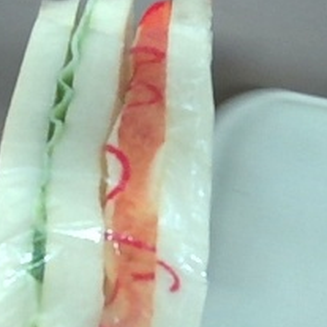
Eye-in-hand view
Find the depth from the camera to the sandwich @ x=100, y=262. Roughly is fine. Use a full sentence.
Measured from the camera, the sandwich @ x=100, y=262 is 5 inches away.
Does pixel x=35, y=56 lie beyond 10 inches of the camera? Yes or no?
no
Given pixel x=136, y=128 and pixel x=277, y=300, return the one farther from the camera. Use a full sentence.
Comparing pixel x=277, y=300 and pixel x=136, y=128, the more distant object is pixel x=277, y=300.
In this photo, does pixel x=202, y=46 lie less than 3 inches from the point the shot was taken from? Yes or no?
no
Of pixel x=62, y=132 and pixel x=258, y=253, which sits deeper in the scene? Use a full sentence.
From the camera's viewpoint, the farther of pixel x=62, y=132 and pixel x=258, y=253 is pixel x=258, y=253.
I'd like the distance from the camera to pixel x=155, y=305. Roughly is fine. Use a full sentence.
Measured from the camera, pixel x=155, y=305 is 5 inches away.
